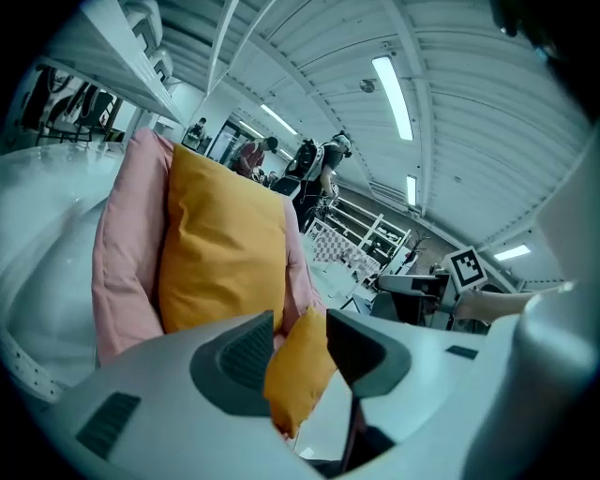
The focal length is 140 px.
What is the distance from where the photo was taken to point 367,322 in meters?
0.068

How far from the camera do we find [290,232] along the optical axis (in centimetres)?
58.1

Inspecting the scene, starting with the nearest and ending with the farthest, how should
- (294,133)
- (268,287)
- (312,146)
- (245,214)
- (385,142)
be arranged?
(245,214) < (268,287) < (312,146) < (385,142) < (294,133)

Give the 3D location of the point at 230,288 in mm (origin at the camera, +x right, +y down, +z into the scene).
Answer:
(-145, 97, 269)

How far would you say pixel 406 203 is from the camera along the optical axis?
3.587m

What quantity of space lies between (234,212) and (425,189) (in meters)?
3.682

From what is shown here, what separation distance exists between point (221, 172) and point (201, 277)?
0.226 meters

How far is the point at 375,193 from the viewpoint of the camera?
4.244 m

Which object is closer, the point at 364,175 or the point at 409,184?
the point at 409,184

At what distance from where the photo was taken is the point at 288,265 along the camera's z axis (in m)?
0.569

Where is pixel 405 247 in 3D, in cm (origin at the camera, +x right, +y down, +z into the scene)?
(293.4, 14.9, 342.1)

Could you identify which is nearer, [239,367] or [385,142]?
[239,367]

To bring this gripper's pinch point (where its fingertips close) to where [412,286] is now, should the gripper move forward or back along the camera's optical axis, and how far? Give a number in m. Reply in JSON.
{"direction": "forward", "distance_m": 0.083}

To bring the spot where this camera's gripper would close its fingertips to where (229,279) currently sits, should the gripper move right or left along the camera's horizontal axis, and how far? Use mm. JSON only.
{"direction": "left", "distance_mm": 153}

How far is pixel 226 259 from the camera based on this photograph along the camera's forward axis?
0.267 metres

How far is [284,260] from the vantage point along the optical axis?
472 mm

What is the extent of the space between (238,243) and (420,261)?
15.509 ft

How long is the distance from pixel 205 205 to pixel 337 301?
210.2 cm

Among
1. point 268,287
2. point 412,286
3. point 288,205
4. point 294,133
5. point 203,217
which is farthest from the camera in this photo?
point 294,133

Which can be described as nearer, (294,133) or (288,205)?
(288,205)

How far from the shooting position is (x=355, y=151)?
3.199 m

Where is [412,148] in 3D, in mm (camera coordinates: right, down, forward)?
(2050, -1695, 1892)

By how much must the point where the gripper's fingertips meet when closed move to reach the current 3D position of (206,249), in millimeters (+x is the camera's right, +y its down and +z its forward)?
(-184, -38, 129)

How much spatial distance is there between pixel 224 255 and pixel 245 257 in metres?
0.051

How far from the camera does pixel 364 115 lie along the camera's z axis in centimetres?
194.4

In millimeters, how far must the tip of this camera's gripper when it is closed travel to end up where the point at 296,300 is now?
424

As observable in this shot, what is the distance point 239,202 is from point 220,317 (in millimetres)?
253
